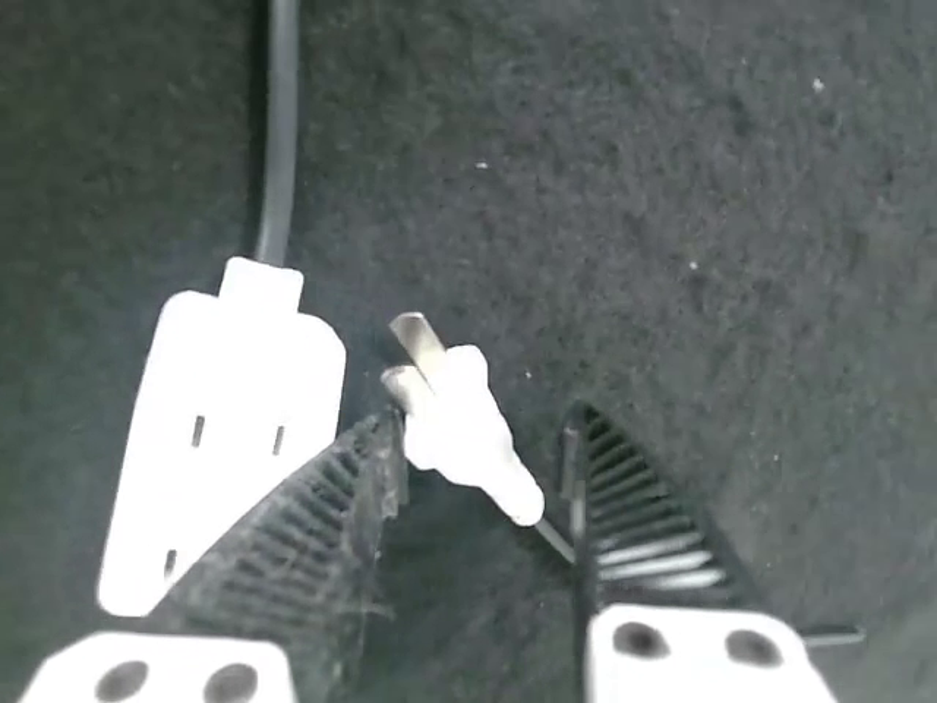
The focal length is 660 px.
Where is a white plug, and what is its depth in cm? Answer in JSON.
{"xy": [457, 435], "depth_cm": 12.8}
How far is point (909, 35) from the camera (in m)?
0.14
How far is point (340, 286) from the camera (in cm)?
11.6
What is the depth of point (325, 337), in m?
0.12
